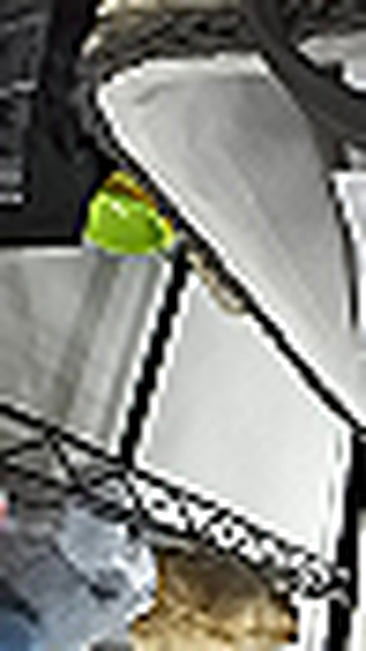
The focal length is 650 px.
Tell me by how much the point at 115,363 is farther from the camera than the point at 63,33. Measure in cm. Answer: 48.1 cm
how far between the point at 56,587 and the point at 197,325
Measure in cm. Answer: 65.0 cm
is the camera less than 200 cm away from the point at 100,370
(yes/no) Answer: yes
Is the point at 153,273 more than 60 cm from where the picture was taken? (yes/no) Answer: yes
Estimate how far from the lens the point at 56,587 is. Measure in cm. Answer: 44.7 cm
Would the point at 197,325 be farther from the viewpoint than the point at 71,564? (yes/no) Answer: yes
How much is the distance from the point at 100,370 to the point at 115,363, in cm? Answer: 3.1 cm
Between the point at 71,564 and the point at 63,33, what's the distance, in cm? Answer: 37.0 cm
